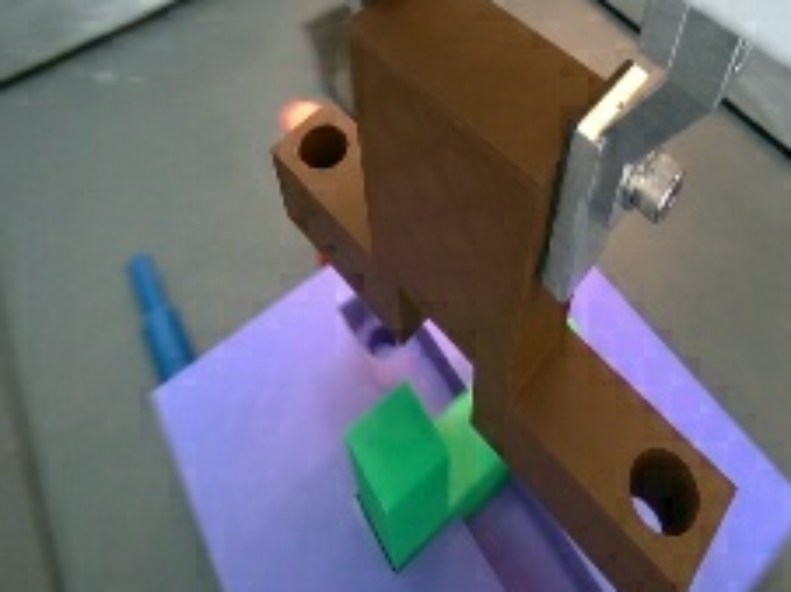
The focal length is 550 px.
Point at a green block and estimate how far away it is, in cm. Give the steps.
Pixel: (400, 460)
Endpoints: (370, 415), (433, 532)
Apparent size = sqrt((433 - 370)**2 + (532 - 415)**2) = 133 px
Actual size ~ 5.2 cm
Depth = focal length * actual size / apparent size = 550 * 5.2 / 133 = 21.5 cm
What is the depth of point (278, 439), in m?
0.27
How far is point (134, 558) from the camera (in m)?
0.29
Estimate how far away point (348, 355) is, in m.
0.29
